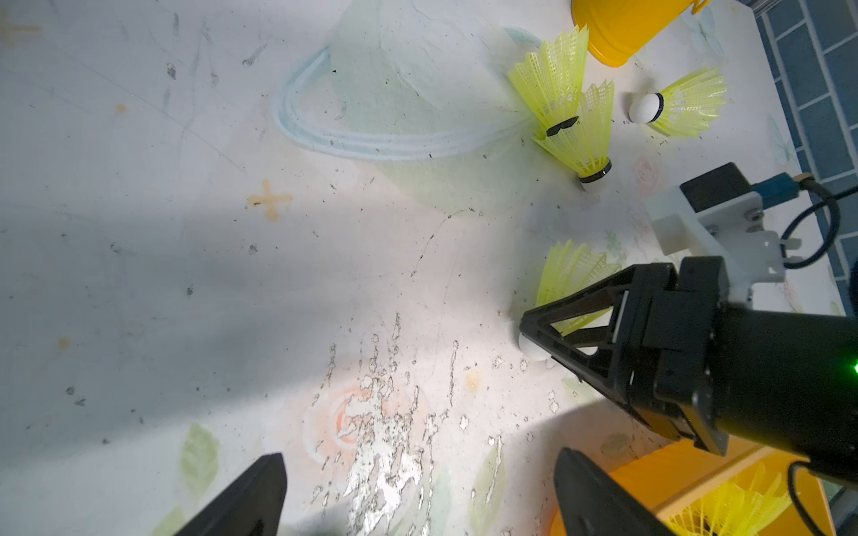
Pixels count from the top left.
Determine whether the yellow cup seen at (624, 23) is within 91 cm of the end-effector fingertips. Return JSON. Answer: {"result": true}
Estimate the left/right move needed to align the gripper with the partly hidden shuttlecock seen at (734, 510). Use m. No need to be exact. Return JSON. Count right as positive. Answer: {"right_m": 0.25}
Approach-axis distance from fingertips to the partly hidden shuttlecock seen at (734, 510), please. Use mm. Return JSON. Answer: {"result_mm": 74}
